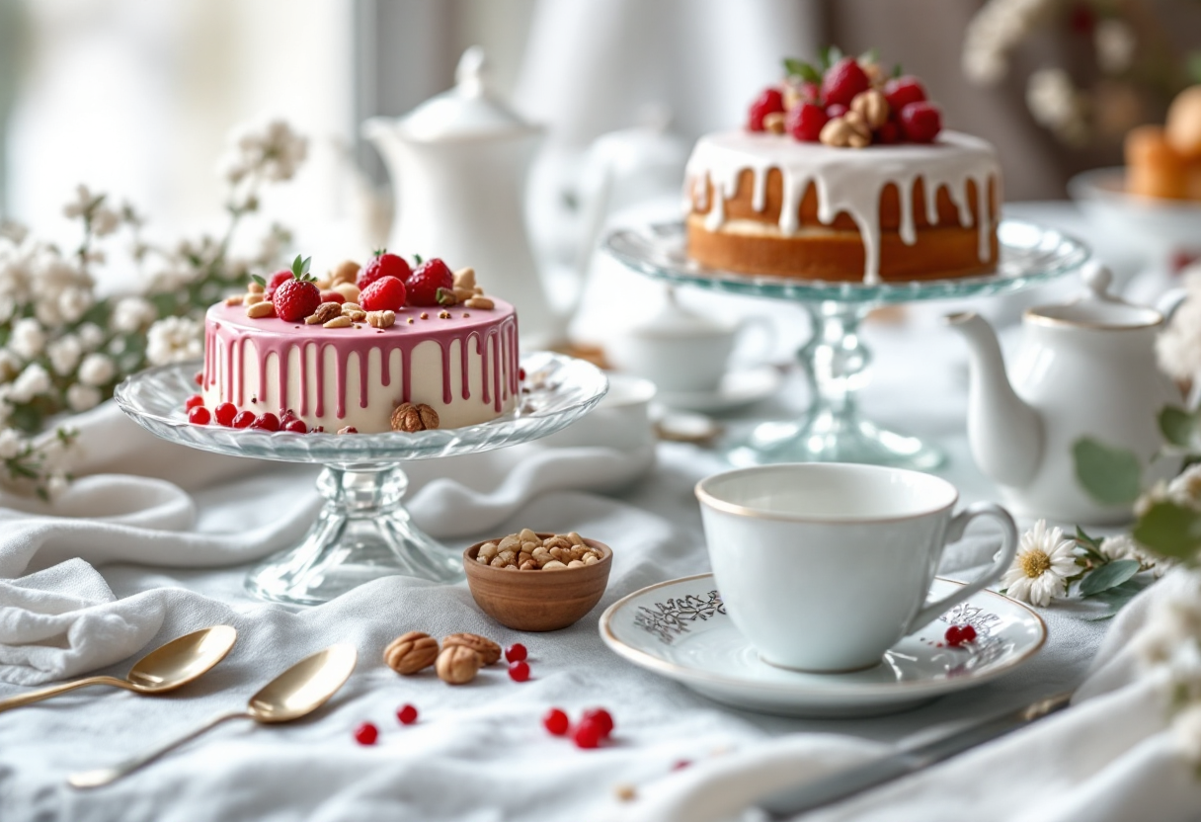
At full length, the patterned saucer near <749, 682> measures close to 15.9 cm.
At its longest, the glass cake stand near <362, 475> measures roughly 20.6 cm.
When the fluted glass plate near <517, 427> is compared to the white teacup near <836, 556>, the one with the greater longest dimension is the fluted glass plate.
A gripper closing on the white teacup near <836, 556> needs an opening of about 7.5 cm.
